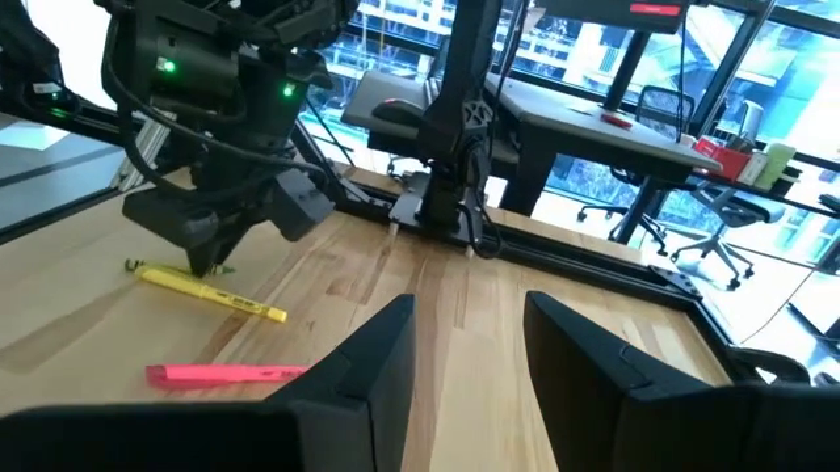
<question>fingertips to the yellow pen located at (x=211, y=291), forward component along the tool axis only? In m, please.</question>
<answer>~0.240 metres</answer>
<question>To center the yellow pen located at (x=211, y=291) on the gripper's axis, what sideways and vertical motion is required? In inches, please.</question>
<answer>left: 8.0 inches, then down: 4.7 inches</answer>
